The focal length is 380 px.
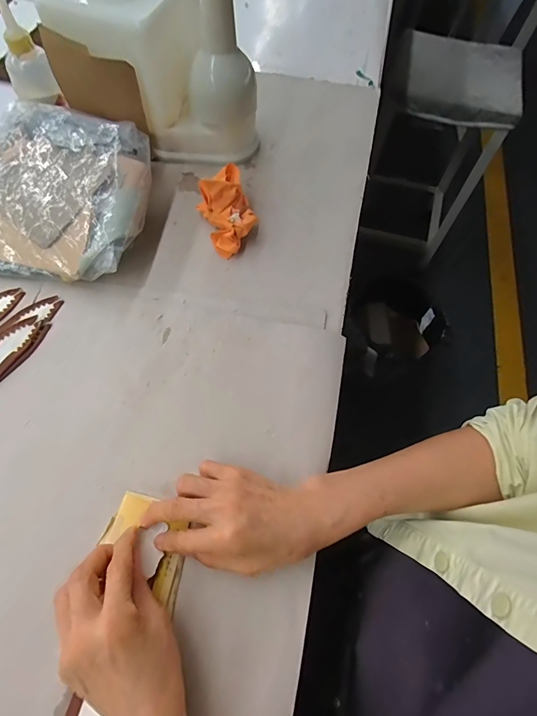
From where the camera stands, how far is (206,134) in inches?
20.42

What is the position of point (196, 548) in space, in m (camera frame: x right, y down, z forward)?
(-0.055, 0.146, 0.290)

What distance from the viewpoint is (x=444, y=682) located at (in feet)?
0.95

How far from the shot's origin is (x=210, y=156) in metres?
0.54

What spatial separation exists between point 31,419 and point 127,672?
0.25 metres

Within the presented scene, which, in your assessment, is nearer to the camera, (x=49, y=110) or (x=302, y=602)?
(x=302, y=602)

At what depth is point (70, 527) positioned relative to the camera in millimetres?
338

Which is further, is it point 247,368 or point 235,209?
point 235,209

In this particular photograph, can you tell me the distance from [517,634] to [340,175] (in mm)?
503

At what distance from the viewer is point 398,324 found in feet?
3.83

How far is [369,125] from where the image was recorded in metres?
0.57

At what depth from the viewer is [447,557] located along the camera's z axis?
1.060 feet

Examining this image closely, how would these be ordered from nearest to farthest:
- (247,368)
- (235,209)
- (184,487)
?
1. (184,487)
2. (247,368)
3. (235,209)

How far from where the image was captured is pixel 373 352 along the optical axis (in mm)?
971

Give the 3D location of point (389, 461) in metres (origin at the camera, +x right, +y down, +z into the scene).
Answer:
(0.108, 0.094, 0.350)

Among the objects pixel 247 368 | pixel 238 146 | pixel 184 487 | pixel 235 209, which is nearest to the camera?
pixel 184 487

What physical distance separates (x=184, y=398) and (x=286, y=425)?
0.11 m

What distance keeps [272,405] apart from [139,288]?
0.21 meters

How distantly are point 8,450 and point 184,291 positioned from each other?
9.65 inches

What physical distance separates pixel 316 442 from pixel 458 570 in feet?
0.49

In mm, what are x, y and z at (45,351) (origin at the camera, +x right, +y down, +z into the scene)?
(-247, -7, 409)

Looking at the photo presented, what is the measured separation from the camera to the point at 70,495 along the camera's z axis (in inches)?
13.83

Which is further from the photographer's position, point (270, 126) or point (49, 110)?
point (270, 126)
